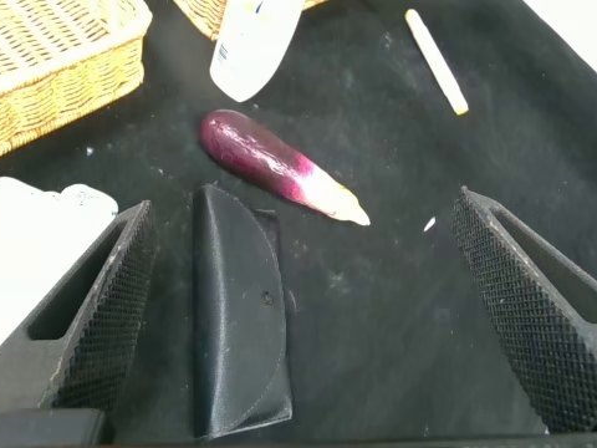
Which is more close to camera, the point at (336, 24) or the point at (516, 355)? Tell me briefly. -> The point at (516, 355) is in front.
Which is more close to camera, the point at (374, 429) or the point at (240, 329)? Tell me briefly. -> The point at (240, 329) is in front.
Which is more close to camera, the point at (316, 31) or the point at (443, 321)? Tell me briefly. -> The point at (443, 321) is in front.
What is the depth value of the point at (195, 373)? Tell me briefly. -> Looks like 265 mm.
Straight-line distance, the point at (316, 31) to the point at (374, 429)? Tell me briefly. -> approx 409 mm
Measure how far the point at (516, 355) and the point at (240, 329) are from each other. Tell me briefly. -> roughly 193 mm
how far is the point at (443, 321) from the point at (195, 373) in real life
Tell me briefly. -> Around 226 mm, point to point.
